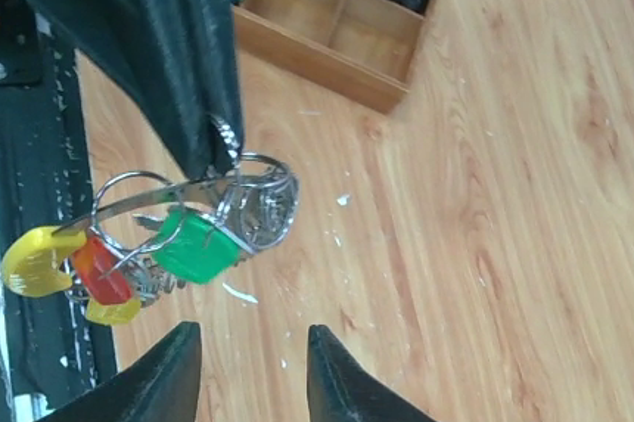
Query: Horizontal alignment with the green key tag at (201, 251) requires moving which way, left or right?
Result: The answer is left.
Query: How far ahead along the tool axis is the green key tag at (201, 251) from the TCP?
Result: I'd say 16 mm.
